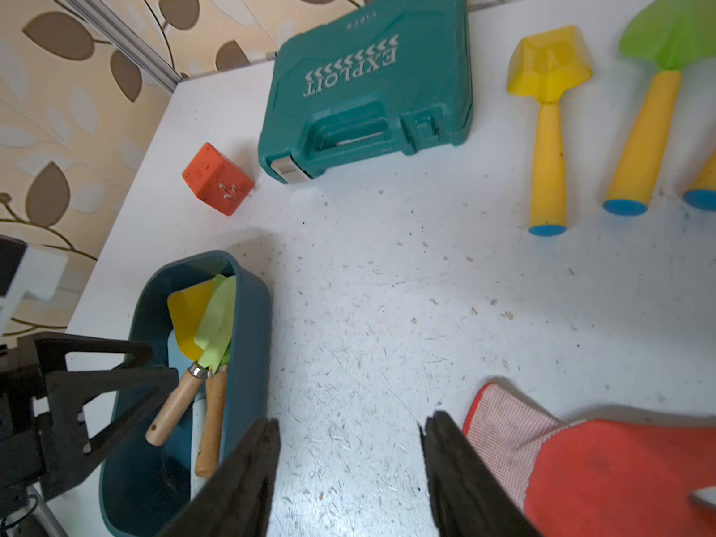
(1) Is the spot at 440,184 out past 8 inches from the camera?
Solution: Yes.
(2) Kindly provide the distance between the spot at 505,370 and the spot at 409,487. (Unit: inches)
Solution: 4.5 inches.
(3) Please determine how far apart the spot at 131,142 and the spot at 440,184 are. (Unit: inches)
Solution: 26.5 inches.
(4) Can you tell how far the spot at 317,88 is from the camera (inches)?
Solution: 13.6 inches.
(5) How far does the spot at 505,370 lie from the point of view of this shot (inches)?
Solution: 9.5 inches.
(6) Does the camera see the spot at 452,351 at a greater distance than the spot at 27,187?
Solution: No.
(7) How much farther from the camera is the spot at 131,142 than the spot at 409,487 (inches)?
Solution: 14.9 inches.
(8) I need the actual distance from the spot at 27,187 to the spot at 317,88, not the on-screen one. (Unit: inches)
Solution: 21.7 inches.
